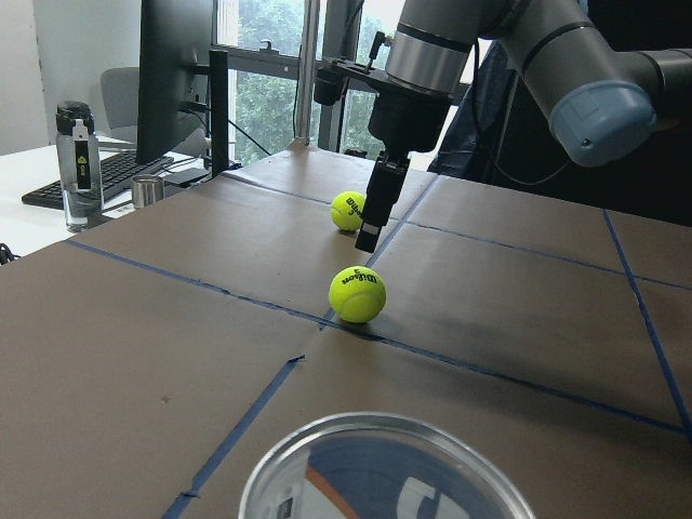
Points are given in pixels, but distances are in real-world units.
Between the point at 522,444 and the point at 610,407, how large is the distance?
13.3cm

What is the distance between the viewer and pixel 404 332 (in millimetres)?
602

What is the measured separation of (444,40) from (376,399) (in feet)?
1.114

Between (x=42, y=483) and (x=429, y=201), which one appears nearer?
(x=42, y=483)

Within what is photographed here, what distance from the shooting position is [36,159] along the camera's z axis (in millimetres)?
1271

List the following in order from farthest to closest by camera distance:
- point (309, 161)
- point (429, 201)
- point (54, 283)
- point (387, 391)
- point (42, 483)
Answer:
point (309, 161) → point (429, 201) → point (54, 283) → point (387, 391) → point (42, 483)

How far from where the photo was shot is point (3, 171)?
3.818 ft

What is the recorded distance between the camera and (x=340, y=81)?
0.525 metres

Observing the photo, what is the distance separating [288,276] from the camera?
69.3 centimetres

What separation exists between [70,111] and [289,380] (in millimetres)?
651

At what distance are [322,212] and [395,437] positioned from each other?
56.1 centimetres

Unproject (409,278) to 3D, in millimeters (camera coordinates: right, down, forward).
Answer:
(92, 23, 736)

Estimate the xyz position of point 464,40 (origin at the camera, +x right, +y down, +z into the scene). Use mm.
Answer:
(107, -201, 456)

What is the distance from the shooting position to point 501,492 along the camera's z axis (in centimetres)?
40.4

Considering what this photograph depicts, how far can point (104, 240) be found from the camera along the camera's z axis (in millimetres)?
722

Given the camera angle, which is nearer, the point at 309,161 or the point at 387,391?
the point at 387,391

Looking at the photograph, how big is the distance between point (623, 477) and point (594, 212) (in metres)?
0.864

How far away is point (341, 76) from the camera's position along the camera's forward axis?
515 millimetres

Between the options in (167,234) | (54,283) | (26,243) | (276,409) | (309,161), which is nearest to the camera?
(276,409)

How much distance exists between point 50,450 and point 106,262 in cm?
32.9

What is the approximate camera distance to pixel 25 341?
1.643 feet

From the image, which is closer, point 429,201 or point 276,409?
point 276,409

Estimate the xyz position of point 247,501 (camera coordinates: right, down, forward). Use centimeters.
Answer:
(-7.3, 17.5, 36.8)
